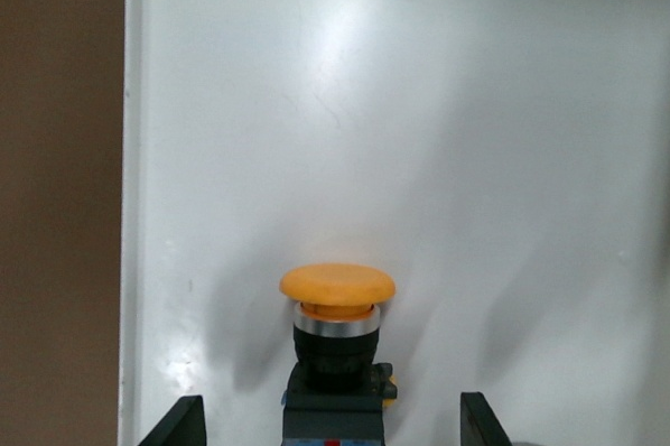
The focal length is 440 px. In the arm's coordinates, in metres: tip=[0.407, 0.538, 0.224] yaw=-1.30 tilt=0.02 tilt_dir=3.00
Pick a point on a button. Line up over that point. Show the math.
Button: at (333, 353)
Where the gripper would land: (332, 400)
Offset right in the picture: about 0.002 m
Offset up in the picture: about 0.027 m
Picture right, in the arm's axes = (cos(yaw), sin(yaw)) = (cos(-1.30), sin(-1.30)) = (0.267, -0.964)
Picture up, in the arm's axes = (-sin(yaw), cos(yaw)) = (0.964, 0.267)
Move = offset right * picture right + offset up * picture up = 0.002 * (0.267, -0.964) + 0.027 * (0.964, 0.267) = (0.027, 0.005) m
Goal = tip + move = (0.407, 0.538) + (0.027, 0.005) = (0.434, 0.543) m
Length of the move = sqrt(0.027^2 + 0.005^2) = 0.027 m
Lined up to begin with (within 0.02 m)? 0.027 >= 0.02, so no
